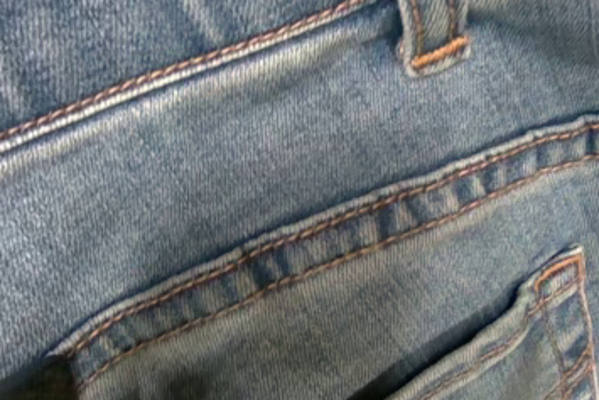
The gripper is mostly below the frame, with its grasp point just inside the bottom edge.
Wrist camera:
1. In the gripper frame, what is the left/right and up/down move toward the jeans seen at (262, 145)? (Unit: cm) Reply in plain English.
Just 1.7cm to the left and 3.0cm up.
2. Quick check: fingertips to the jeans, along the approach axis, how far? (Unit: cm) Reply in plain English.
About 3.7cm along the axis.
